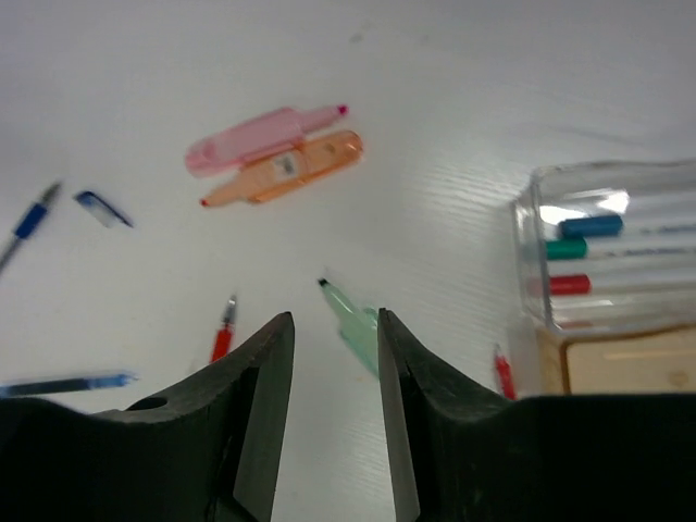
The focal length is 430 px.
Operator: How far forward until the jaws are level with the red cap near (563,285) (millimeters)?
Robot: 72 mm.
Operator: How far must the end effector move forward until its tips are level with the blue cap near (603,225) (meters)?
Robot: 0.097 m.
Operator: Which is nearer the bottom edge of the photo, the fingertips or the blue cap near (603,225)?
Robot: The fingertips.
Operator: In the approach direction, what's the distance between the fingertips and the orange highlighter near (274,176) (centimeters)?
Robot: 14.4 cm.
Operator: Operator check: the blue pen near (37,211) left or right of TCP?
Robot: Left.
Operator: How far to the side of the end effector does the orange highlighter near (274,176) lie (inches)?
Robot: 1.7 in to the left.
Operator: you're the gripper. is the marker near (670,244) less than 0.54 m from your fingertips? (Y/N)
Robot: Y.
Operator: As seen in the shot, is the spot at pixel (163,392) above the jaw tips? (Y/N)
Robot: N.
